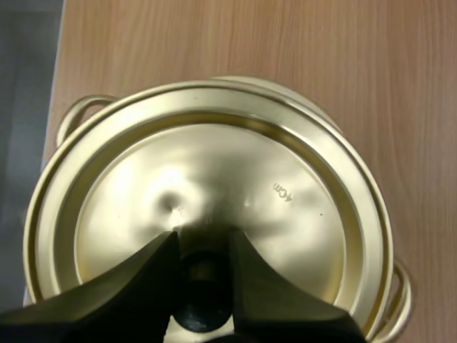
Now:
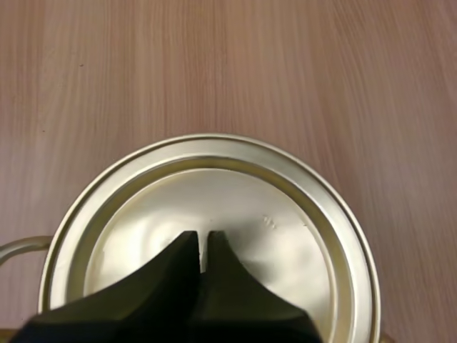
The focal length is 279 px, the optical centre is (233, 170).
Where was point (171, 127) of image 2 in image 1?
[235, 51]
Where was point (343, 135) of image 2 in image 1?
[407, 76]
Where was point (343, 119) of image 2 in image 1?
[410, 59]
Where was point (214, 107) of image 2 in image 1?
[279, 35]
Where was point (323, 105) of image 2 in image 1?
[391, 43]
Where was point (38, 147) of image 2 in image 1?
[115, 59]
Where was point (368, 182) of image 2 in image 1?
[423, 126]
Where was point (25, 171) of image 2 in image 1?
[103, 80]
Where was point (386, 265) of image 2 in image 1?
[426, 207]
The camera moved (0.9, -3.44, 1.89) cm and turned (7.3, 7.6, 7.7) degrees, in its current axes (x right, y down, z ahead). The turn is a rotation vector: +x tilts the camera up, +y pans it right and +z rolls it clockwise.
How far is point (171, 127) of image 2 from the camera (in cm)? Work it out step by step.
Match in image 1: (235, 51)
Lens distortion: small
Without the rotation = (235, 51) rotated by (-7.3, -7.6, -7.7) degrees = (185, 93)
Disparity in y = 93 − 127 = -34 px
Pixels from centre = 93 − 170 = -77 px
Depth = (focal length × move down − pixels from centre × move ahead) / disparity = (279 × (-3.44) − (-77) × 1.89) / (-34) = (-959.76 − (-145.53)) / (-34) = -814.23 / (-34) = 23.9 cm
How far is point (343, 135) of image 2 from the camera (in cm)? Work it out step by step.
Match in image 1: (407, 76)
Lens distortion: small
Without the rotation = (407, 76) rotated by (-7.3, -7.6, -7.7) degrees = (344, 101)
Disparity in y = 101 − 135 = -34 px
Pixels from centre = 101 − 170 = -69 px
Depth = (focal length × move down − pixels from centre × move ahead) / disparity = (279 × (-3.44) − (-69) × 1.89) / (-34) = (-959.76 − (-130.41)) / (-34) = -829.35 / (-34) = 24.4 cm
